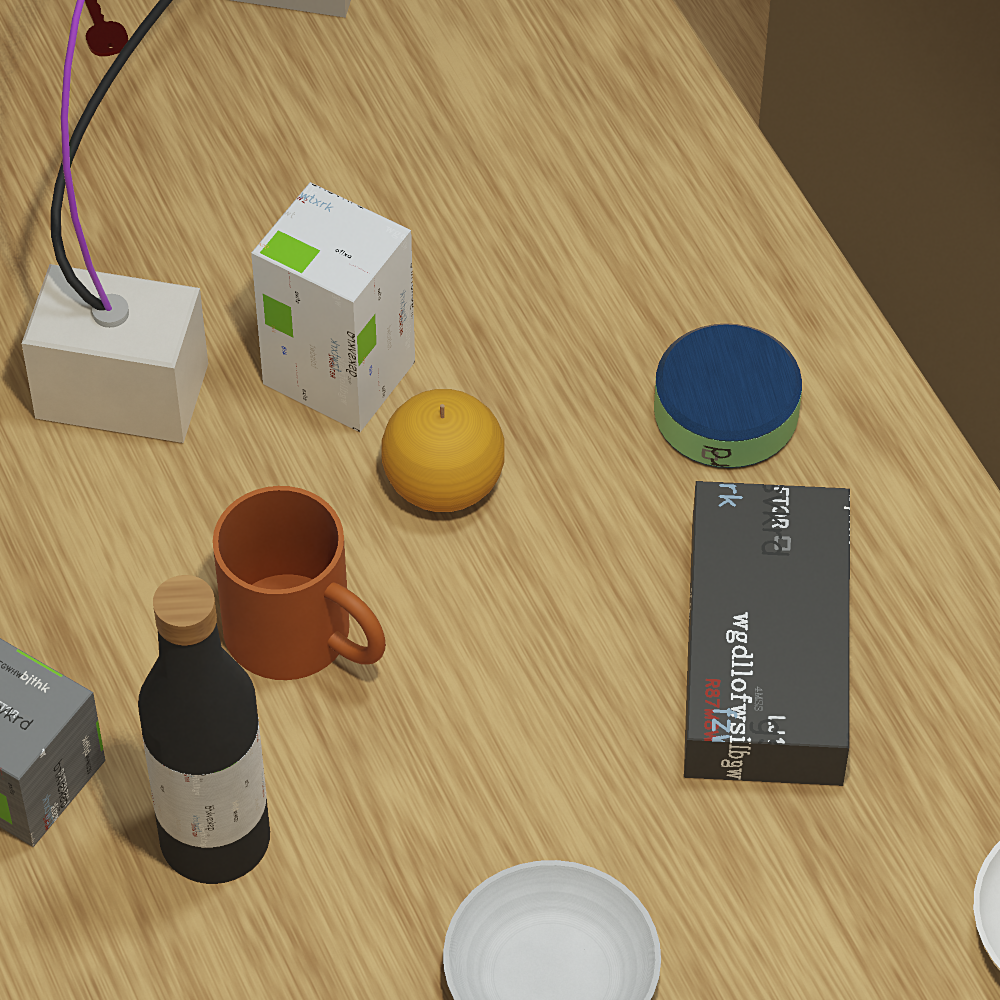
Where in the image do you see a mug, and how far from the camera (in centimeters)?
(286, 557), 197.3 centimeters

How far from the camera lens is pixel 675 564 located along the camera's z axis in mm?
1997

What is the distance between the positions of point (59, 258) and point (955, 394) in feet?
3.778

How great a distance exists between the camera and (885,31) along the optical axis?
9.232ft

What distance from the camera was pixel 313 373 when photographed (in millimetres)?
2028

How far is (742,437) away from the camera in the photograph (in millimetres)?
2008

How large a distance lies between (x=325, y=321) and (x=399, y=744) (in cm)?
24.4

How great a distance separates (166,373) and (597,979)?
429 millimetres

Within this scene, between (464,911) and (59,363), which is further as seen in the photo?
(59,363)

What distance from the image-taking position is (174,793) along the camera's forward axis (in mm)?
1805

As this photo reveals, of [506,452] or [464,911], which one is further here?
[506,452]

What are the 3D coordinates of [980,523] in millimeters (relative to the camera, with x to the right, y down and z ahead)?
(276, 14, 2013)

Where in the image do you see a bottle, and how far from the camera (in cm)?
[202, 742], 176.2 cm

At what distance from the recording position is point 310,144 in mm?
2176

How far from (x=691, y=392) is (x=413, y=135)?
0.922ft

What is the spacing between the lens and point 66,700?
1859 millimetres

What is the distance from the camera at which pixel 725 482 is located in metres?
1.979

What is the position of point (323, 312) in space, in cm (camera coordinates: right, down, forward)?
(-9.9, -10.6, 197.3)
